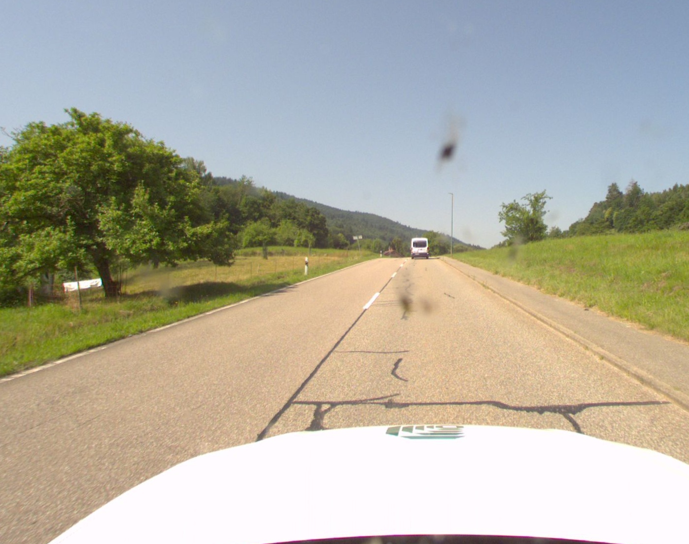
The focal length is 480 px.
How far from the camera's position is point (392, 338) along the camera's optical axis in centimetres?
808

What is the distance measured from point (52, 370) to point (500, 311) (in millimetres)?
8184

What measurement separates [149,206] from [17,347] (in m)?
7.01

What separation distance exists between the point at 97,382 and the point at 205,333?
3255 mm

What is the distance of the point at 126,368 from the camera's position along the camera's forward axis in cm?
717

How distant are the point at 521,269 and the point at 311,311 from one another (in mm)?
11407

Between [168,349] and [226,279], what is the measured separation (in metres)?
16.5

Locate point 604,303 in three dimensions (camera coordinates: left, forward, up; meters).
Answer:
(-5.63, 9.58, -0.69)

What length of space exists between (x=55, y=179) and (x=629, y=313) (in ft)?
58.1

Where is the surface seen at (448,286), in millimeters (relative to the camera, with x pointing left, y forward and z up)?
(-4067, 17853, -533)

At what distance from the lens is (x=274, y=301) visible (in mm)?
14962

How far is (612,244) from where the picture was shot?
50.0 feet

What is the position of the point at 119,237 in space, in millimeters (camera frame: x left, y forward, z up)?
(6567, 15572, 1076)

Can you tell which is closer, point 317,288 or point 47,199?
point 47,199

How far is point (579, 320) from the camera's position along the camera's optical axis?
27.7 feet

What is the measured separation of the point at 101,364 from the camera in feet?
24.3

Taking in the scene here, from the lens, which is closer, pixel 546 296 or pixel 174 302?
pixel 546 296

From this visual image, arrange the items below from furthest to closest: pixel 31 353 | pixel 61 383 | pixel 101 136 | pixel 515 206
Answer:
pixel 515 206
pixel 101 136
pixel 31 353
pixel 61 383

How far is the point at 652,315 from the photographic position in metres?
7.55

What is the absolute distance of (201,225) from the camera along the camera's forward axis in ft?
53.7

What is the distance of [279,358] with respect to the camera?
702 cm

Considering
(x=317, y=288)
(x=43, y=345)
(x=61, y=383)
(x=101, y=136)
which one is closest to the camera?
(x=61, y=383)

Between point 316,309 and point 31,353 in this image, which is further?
point 316,309
